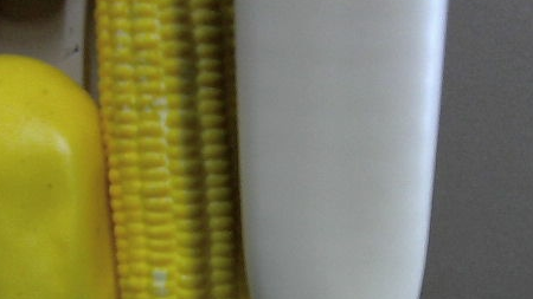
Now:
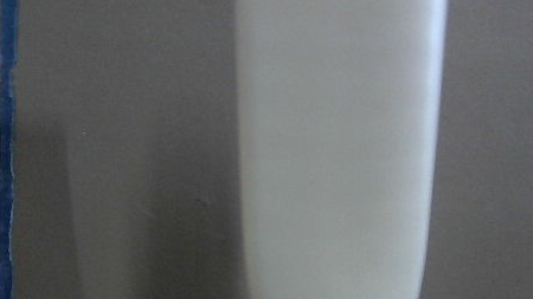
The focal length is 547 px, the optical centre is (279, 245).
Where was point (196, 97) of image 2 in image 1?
out of view
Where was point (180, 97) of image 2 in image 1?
out of view
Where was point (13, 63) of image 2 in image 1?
out of view
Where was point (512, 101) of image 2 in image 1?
out of view
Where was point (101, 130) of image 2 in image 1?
out of view
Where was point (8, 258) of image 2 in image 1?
hidden
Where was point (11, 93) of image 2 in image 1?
out of view
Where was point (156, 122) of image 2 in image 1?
out of view
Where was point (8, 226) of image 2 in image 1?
hidden
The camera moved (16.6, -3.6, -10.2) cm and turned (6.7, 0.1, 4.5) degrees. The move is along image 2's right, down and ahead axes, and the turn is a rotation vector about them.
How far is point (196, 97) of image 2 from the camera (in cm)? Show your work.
Same point in image 1: out of view, so can't triangulate
Estimated depth: about 29.3 cm
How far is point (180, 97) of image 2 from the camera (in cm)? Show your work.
Same point in image 1: out of view, so can't triangulate
Estimated depth: about 29.3 cm
